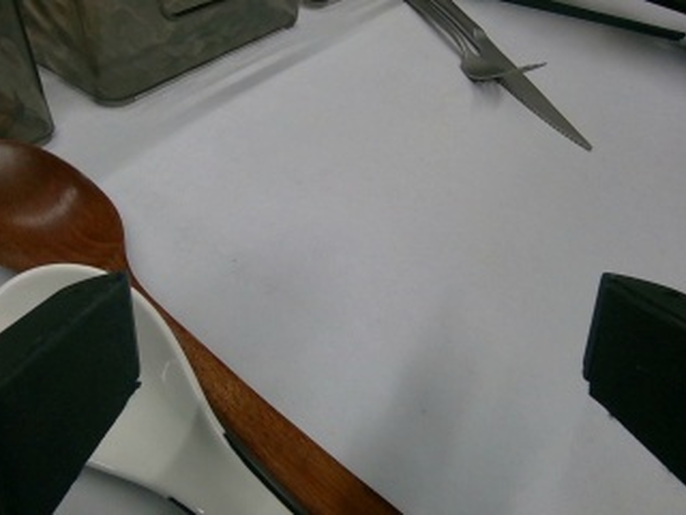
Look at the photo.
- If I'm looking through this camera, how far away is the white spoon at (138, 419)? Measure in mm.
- Around 118 mm.
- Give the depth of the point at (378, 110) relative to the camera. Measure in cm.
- 25.0 cm or so.
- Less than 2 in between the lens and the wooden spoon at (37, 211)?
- no
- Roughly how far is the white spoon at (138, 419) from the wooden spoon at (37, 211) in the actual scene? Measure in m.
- About 0.079 m.
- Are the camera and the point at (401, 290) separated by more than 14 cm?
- yes
